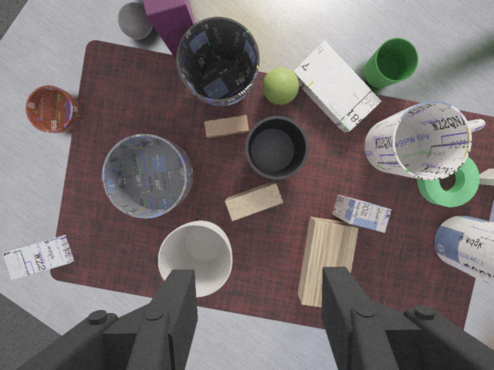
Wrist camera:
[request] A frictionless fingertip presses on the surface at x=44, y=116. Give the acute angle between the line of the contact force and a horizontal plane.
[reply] 90 degrees.
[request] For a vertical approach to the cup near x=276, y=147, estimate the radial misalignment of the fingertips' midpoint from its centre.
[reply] 7.0 cm.
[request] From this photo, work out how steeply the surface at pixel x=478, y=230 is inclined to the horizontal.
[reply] 90 degrees.
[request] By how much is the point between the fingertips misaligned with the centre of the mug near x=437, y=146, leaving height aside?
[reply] 19.3 cm.
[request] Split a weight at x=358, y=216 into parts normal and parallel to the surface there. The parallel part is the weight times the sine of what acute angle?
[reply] 0 degrees.
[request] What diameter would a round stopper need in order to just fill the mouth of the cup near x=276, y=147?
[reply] 6.2 cm.
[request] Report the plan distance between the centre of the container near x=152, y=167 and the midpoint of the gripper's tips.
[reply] 12.1 cm.
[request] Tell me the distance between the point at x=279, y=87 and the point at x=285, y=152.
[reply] 8.1 cm.
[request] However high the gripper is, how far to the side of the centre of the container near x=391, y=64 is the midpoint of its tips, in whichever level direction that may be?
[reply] 23.2 cm.
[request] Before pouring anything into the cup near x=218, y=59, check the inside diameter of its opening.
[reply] 7.8 cm.
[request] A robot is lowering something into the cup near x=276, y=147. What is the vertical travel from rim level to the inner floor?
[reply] 6.1 cm.
